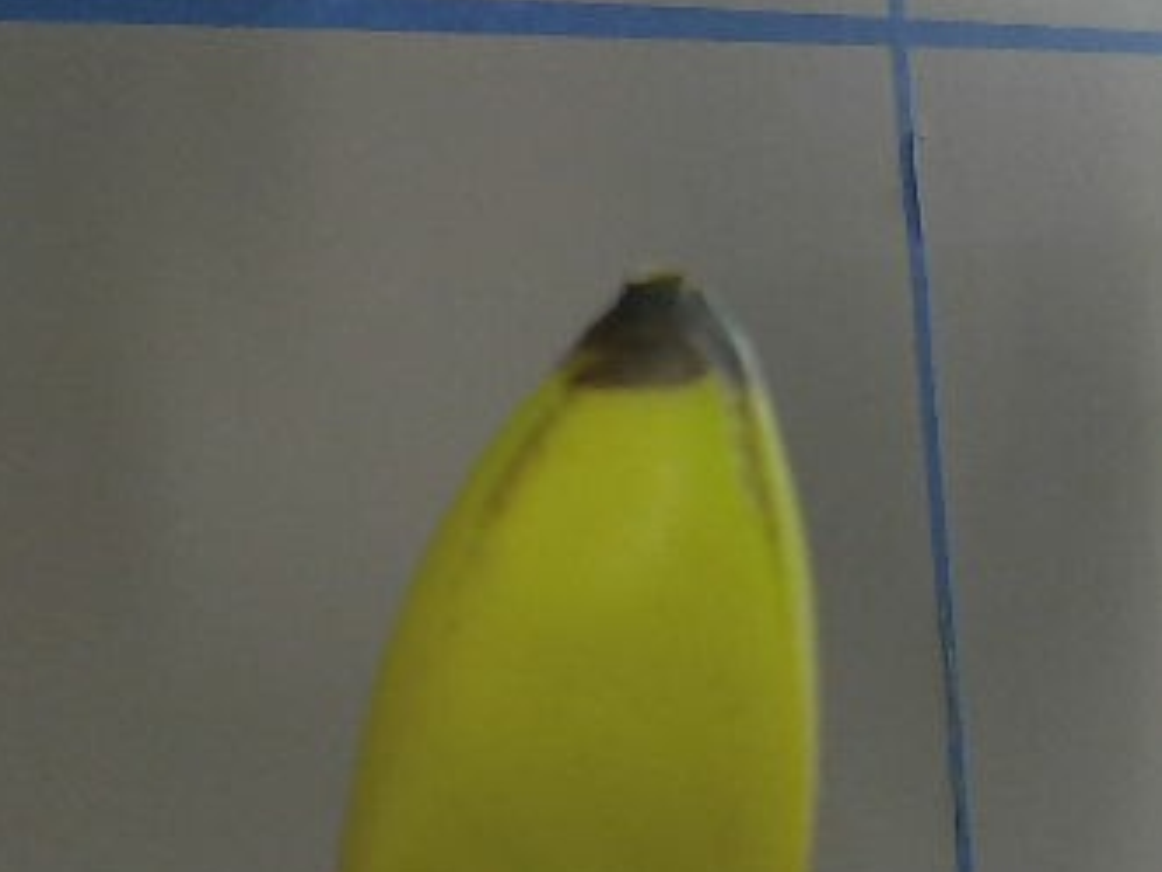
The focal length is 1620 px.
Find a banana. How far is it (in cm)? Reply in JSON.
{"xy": [575, 845], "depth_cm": 13.0}
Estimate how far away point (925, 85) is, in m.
0.547
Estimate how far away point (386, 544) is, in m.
0.385
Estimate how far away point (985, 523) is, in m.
0.566
